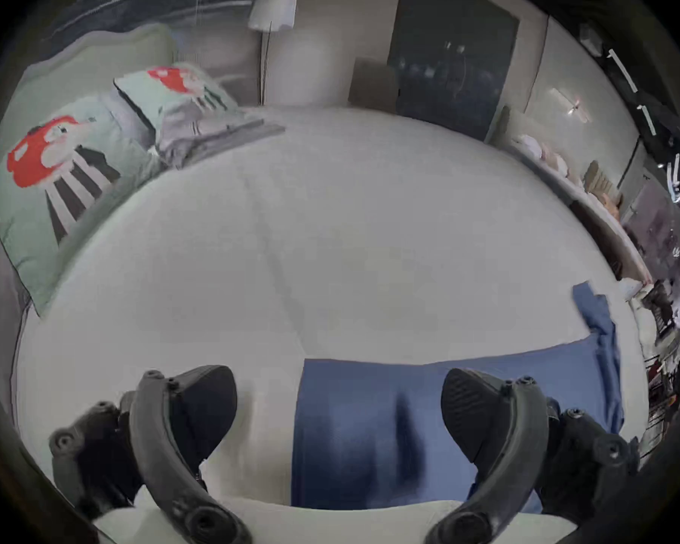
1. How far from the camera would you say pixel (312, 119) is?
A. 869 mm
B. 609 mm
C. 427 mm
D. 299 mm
B. 609 mm
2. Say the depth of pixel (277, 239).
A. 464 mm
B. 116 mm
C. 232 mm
C. 232 mm
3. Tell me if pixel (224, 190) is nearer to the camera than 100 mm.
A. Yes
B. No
B. No
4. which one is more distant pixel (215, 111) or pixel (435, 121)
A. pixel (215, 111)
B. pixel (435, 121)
B. pixel (435, 121)
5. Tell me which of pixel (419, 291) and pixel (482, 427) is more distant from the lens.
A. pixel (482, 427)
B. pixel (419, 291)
B. pixel (419, 291)
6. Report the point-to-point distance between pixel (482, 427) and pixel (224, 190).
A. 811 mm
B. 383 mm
B. 383 mm
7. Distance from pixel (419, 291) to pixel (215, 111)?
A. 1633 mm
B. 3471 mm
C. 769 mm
C. 769 mm
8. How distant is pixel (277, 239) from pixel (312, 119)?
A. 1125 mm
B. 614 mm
B. 614 mm
